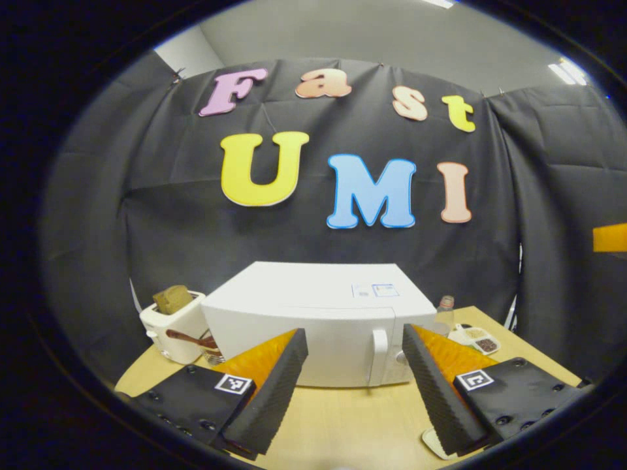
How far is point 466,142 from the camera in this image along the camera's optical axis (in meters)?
0.750

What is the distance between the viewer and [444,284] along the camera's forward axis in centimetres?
77.2

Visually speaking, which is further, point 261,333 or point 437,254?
point 437,254

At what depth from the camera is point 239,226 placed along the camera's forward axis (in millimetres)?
741

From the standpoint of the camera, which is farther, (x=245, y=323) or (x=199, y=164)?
(x=199, y=164)

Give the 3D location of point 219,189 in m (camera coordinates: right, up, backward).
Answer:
(-0.364, 0.193, -0.726)

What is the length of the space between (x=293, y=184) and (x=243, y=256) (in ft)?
1.161

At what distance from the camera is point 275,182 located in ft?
2.462

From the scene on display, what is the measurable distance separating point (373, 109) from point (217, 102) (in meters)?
0.735

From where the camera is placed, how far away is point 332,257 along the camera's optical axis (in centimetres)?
78.3

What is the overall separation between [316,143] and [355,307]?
2.299ft

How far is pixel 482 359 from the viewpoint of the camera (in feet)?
0.210

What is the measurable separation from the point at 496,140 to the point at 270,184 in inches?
48.41

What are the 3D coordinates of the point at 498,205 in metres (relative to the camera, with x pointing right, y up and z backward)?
(0.916, 0.182, -0.732)

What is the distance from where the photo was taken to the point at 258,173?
29.74 inches

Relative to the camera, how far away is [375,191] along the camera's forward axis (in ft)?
2.522
